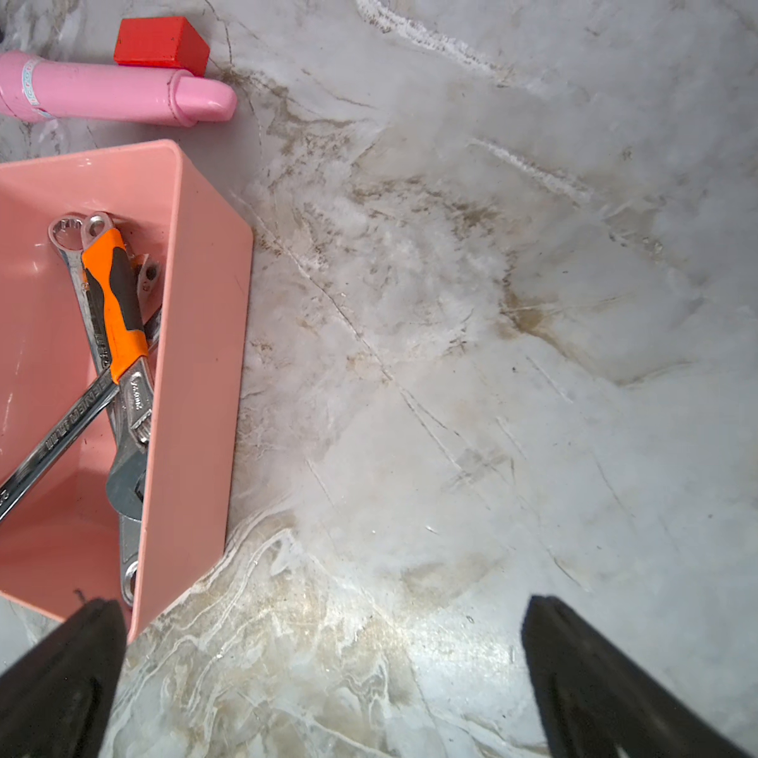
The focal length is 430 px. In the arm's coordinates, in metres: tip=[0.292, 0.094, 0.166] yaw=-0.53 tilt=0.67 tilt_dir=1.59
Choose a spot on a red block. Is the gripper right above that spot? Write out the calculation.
Red block: pixel (160, 43)
Going straight down, the gripper lands at: (434, 502)
Gap right in the picture: about -0.168 m
Gap up in the picture: about 0.276 m
Picture right, in the arm's axes = (cos(yaw), sin(yaw)) = (cos(-0.53), sin(-0.53)) = (0.863, -0.506)
Picture up, in the arm's axes = (-sin(yaw), cos(yaw)) = (0.506, 0.863)
Move = gap right * picture right + gap up * picture up = -0.168 * (0.863, -0.506) + 0.276 * (0.506, 0.863) = (-0.005, 0.323) m
New position = tip + move = (0.292, 0.094) + (-0.005, 0.323) = (0.287, 0.417) m
Length of the move = sqrt((-0.005)^2 + 0.323^2) = 0.323 m
Lined up (within 0.02 m)? 0.323 >= 0.02, so no
